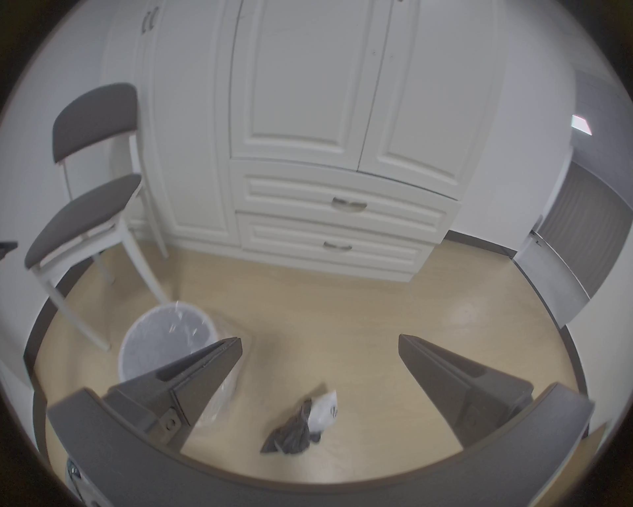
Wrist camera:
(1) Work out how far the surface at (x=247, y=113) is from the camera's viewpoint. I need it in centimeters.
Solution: 38.2 centimetres.
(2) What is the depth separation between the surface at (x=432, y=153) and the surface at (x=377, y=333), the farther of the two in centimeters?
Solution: 16.1 centimetres.
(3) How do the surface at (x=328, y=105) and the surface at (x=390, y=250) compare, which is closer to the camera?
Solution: The surface at (x=328, y=105).
